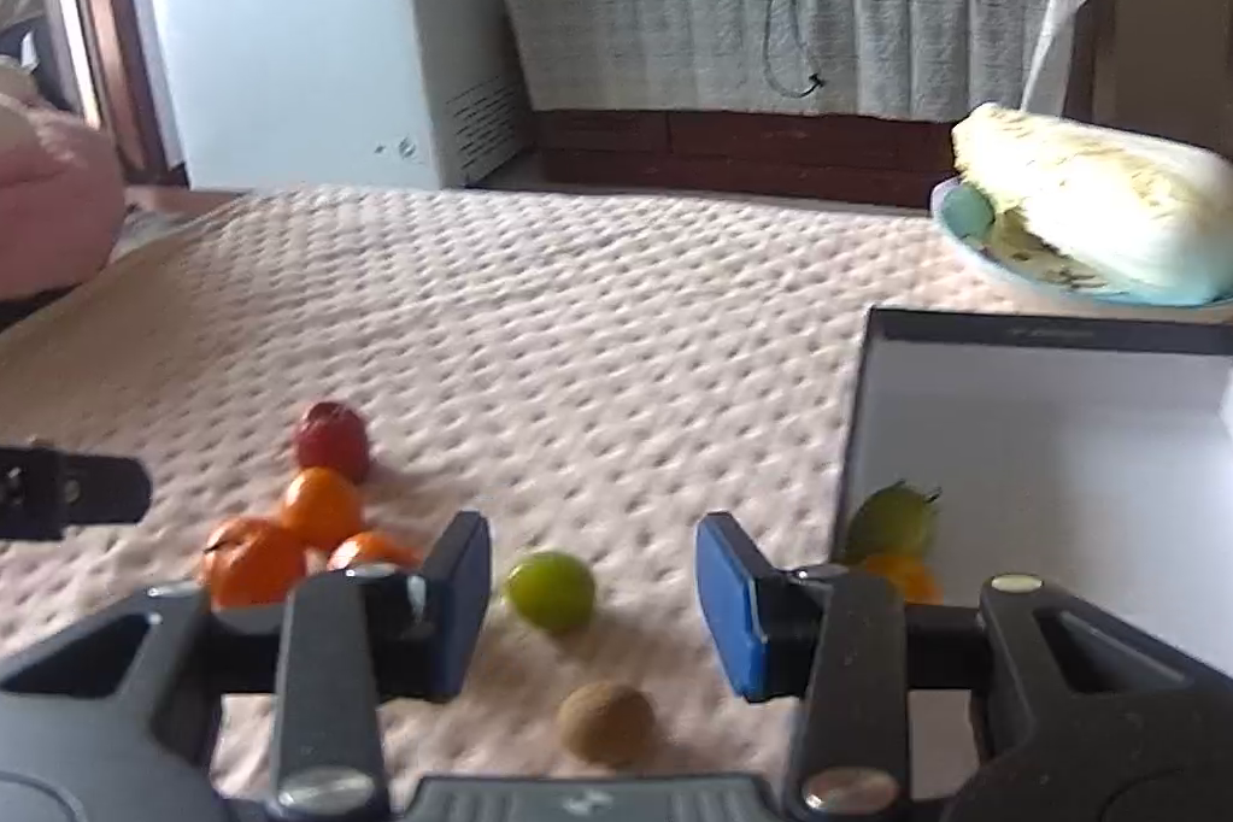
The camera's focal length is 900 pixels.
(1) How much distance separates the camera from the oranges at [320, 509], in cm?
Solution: Roughly 31.0cm from the viewpoint.
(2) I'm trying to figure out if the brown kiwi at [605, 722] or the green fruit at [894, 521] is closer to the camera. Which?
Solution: It's the brown kiwi.
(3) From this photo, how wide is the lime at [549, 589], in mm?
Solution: My estimate is 30mm.
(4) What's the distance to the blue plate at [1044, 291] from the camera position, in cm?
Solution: Its depth is about 38.7cm.
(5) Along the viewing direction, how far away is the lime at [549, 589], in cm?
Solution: 26.7cm from the camera.
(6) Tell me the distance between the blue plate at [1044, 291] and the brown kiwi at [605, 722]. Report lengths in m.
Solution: They're about 0.294m apart.
